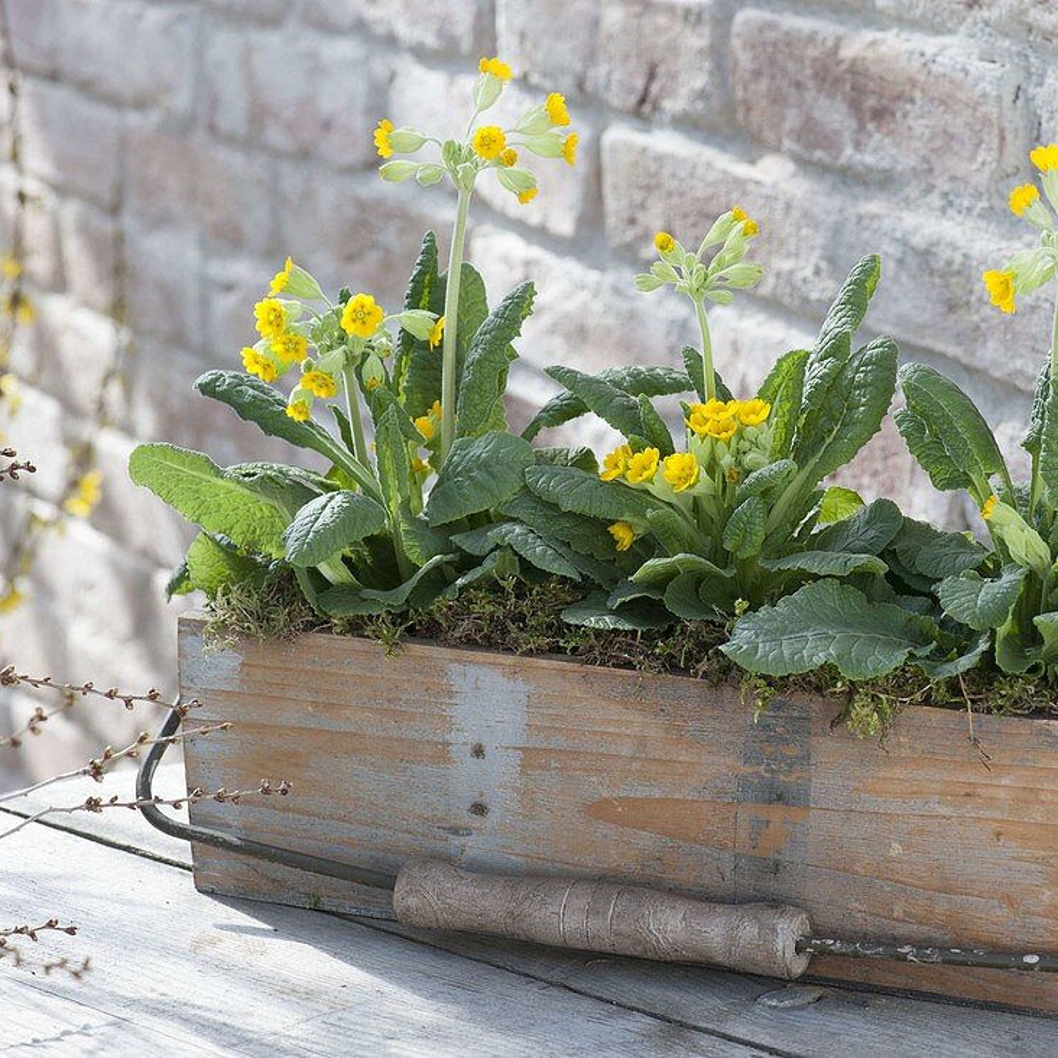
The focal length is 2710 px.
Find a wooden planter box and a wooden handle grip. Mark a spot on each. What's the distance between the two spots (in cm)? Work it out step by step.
Wooden planter box: pixel (727, 805), depth ~ 100.2 cm
Wooden handle grip: pixel (603, 917), depth ~ 100.1 cm
Gap across the image ~ 6.2 cm
Depth gap = 100.2 - 100.1 = 0.1 cm
Distance = sqrt(gap across the image**2 + depth gap**2) = sqrt(6.2**2 + 0.1**2) = 6.2 cm
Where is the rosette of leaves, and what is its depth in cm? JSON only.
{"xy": [1045, 542], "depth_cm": 99.2}
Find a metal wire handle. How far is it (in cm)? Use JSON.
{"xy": [813, 944], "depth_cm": 98.6}
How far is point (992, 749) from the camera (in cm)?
96.1
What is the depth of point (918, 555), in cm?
102.7
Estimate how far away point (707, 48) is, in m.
1.373
